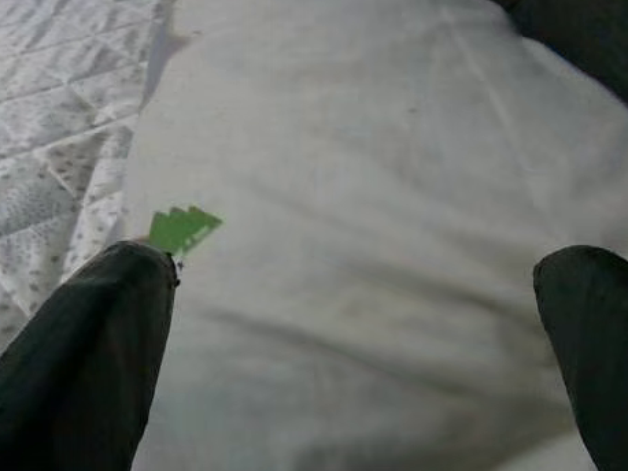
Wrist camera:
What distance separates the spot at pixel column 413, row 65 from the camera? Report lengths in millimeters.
I'd estimate 317 mm.
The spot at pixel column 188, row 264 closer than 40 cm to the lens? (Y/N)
Y
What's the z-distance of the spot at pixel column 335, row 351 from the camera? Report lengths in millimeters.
Estimated at 235 mm.
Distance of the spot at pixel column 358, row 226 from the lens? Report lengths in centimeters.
Maybe 24.9 cm.
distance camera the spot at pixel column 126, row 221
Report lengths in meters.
About 0.312 m.
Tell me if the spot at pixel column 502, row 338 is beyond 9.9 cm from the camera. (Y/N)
Y
